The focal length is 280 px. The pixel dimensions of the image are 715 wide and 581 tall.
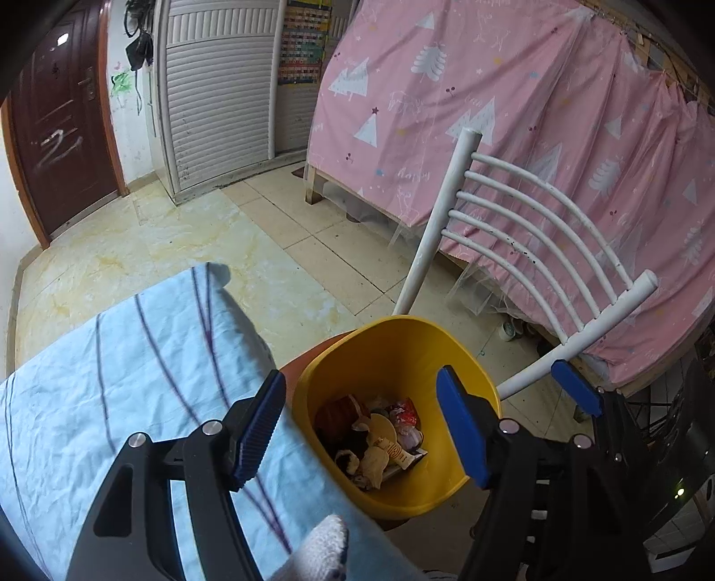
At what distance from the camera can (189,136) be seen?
1.140 meters

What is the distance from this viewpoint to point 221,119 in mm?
1215

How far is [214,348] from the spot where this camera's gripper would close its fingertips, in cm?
10.0

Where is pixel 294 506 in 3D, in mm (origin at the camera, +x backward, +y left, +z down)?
(-115, 34, 108)

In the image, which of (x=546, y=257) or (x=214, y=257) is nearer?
(x=546, y=257)

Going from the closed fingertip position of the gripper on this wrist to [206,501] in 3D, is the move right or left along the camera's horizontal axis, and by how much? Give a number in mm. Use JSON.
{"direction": "left", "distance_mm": 36}

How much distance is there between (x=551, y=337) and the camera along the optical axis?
992 millimetres

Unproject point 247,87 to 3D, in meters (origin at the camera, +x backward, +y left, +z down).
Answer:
(-1.165, 0.674, -1.310)

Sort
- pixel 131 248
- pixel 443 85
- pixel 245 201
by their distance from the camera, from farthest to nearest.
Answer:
pixel 245 201 > pixel 131 248 > pixel 443 85

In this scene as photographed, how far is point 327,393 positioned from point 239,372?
242mm

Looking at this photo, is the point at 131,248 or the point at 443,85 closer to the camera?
the point at 443,85

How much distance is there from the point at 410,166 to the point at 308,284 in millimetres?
682

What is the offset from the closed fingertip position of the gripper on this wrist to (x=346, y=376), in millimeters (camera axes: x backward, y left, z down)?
(-253, 18, 67)

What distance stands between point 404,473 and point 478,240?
0.897 meters

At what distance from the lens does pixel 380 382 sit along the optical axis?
0.457 meters

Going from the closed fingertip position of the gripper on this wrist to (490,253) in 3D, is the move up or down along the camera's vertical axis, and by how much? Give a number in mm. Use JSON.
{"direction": "up", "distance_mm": 119}

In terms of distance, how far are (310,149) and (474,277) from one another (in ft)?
3.457

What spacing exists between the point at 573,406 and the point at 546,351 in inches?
13.38

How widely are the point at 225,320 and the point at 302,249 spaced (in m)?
1.199

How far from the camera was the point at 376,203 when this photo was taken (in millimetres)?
1213

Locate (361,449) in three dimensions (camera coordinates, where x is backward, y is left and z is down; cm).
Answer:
(-38.1, -0.4, 22.2)

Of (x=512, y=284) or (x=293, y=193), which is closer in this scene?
(x=512, y=284)

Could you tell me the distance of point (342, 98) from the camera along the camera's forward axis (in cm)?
101.5

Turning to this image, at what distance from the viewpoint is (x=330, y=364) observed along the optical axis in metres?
0.315

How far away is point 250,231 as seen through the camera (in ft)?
4.408

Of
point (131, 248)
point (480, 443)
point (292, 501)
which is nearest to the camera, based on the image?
point (480, 443)

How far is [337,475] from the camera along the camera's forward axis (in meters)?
0.222
